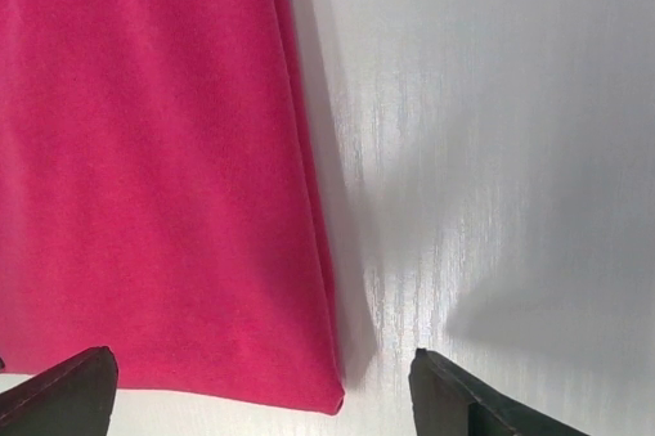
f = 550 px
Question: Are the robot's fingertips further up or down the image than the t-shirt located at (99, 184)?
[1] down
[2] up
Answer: 1

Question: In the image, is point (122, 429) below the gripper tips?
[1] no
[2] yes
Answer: 2

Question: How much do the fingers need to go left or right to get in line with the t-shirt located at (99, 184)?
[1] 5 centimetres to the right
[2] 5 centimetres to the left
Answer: 2

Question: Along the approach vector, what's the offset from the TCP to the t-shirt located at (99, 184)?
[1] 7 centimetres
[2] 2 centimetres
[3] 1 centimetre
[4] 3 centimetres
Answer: 1

